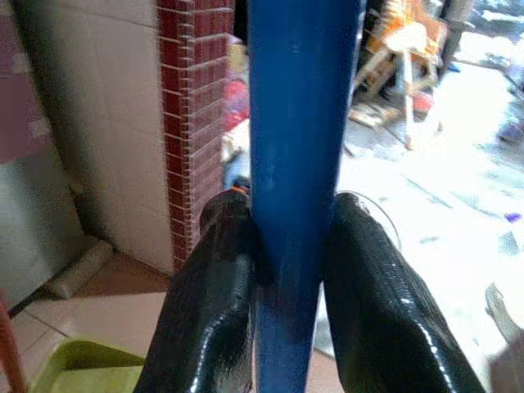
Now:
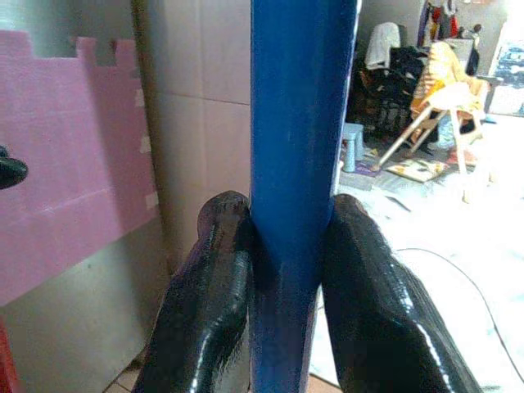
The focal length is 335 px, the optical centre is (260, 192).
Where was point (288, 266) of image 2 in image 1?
on the gripper
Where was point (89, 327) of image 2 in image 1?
out of view
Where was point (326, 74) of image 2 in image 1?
on the gripper
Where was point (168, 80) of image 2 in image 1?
out of view
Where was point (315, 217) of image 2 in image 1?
on the gripper
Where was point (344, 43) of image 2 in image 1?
on the gripper
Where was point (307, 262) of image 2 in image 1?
on the gripper
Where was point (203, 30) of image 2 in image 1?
out of view
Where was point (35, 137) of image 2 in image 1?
out of view
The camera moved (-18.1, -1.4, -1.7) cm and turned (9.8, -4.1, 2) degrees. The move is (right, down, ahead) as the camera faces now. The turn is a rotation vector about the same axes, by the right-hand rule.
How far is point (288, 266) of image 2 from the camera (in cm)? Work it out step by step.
Match in image 1: it moves with the camera, so can't triangulate
Estimated depth ≈ 8.2 cm
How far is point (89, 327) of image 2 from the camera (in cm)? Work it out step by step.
Match in image 1: out of view, so can't triangulate
Estimated depth ≈ 73.8 cm
